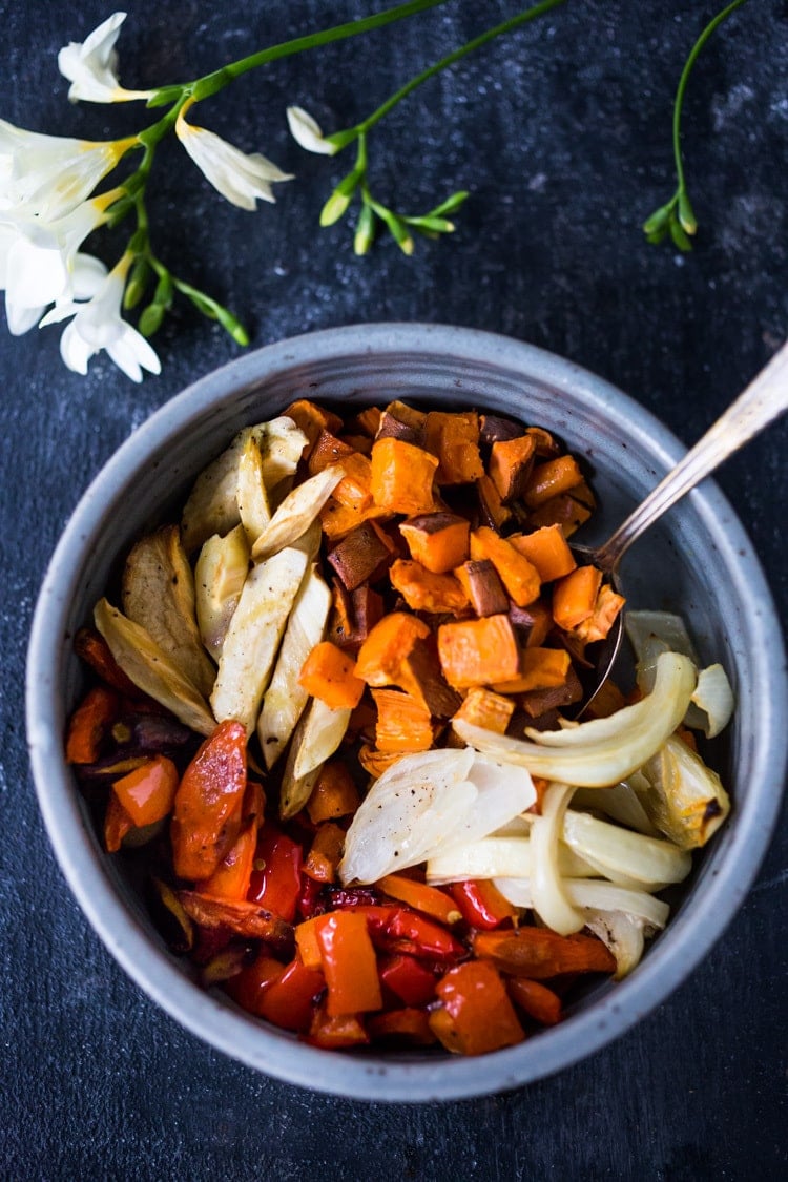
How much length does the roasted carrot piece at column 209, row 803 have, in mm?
52 millimetres

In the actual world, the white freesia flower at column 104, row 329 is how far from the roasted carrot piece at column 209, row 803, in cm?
17.3 centimetres

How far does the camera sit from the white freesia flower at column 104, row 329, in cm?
54.3 centimetres

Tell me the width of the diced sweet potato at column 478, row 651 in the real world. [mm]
25 millimetres

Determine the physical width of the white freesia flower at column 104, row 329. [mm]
33 millimetres

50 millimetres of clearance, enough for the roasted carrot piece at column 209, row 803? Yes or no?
yes

